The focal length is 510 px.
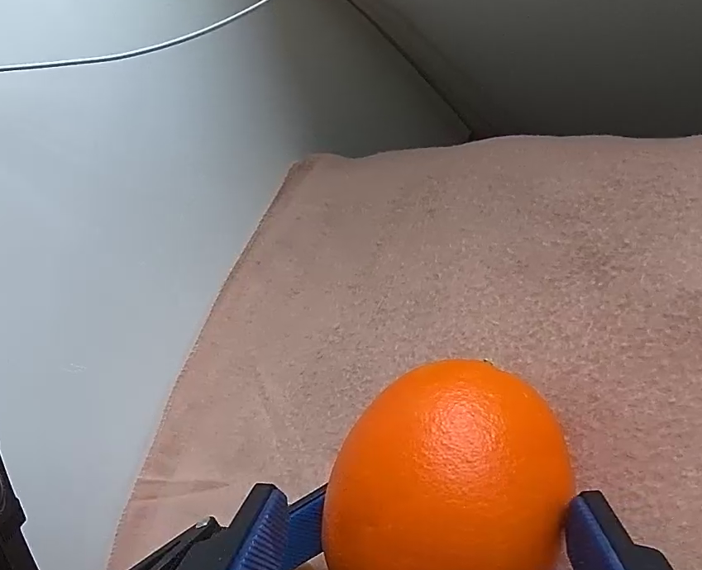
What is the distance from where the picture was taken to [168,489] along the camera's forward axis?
0.929 feet

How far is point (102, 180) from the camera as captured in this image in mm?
279

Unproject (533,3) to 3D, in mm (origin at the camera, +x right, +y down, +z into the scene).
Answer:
(108, -187, 278)

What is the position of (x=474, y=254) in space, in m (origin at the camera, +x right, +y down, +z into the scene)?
(0.048, -0.013, 0.197)

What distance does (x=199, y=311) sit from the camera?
0.327 meters

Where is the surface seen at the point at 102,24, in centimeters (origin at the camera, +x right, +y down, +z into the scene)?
(-15.9, -16.8, 26.3)

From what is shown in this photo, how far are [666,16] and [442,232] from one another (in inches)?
7.59

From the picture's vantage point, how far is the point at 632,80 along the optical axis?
0.932 feet

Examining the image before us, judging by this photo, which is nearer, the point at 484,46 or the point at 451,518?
the point at 451,518

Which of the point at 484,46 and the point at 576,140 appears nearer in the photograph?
the point at 576,140

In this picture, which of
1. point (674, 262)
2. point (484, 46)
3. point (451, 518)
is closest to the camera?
point (451, 518)

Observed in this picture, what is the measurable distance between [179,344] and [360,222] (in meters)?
0.146

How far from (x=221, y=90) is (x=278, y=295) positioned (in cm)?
14.9

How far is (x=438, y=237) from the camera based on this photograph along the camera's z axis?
218 millimetres

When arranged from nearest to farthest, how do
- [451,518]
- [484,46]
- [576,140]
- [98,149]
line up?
1. [451,518]
2. [576,140]
3. [98,149]
4. [484,46]

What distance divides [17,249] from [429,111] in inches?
13.42

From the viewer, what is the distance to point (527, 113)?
0.390 metres

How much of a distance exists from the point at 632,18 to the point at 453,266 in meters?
0.201

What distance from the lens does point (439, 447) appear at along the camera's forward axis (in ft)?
0.339

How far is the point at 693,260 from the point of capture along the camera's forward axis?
12.9 cm

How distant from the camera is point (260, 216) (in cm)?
34.8

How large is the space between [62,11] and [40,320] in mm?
189

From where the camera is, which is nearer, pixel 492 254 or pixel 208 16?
pixel 492 254
